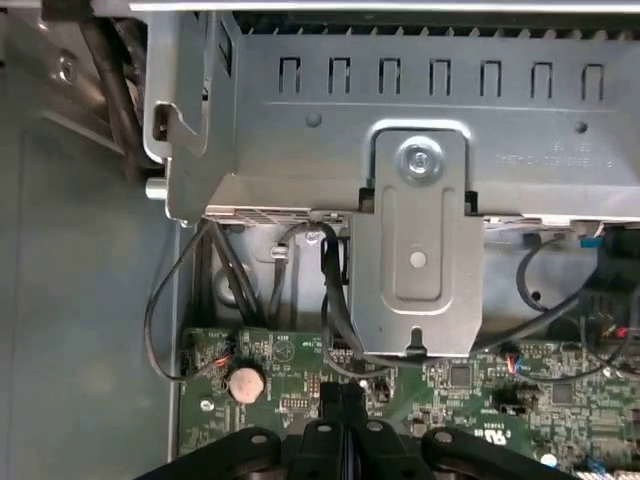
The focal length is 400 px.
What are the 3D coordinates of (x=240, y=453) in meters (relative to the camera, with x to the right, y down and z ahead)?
(-0.019, 0.051, 0.097)

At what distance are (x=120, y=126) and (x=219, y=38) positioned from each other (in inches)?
1.76

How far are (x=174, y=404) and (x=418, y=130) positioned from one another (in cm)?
19.8

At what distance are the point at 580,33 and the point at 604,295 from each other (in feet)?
0.343

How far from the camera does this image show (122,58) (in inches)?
4.71

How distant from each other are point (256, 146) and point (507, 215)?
0.323 feet

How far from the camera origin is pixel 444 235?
14.7cm

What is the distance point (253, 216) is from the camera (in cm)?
18.4

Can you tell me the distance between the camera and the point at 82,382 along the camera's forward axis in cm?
14.4

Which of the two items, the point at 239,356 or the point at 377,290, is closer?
the point at 377,290

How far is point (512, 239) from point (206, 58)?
0.204 meters

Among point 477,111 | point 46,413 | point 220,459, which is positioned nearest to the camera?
point 220,459

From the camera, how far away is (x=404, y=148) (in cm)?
14.9

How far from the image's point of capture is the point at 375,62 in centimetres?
14.9

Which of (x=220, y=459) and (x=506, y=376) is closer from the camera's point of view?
(x=220, y=459)

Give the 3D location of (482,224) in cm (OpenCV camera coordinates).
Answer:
(6.1, -0.7, 14.7)

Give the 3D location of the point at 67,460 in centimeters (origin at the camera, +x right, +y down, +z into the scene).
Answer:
(-8.7, 7.6, 13.7)

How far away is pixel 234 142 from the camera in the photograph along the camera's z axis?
0.490 ft

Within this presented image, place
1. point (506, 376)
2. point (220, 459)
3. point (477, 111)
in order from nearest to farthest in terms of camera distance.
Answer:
point (220, 459) < point (477, 111) < point (506, 376)

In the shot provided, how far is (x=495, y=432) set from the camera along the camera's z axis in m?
0.225

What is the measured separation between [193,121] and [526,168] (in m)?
0.119

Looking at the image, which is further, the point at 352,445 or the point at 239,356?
the point at 239,356

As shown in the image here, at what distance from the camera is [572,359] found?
0.735 feet
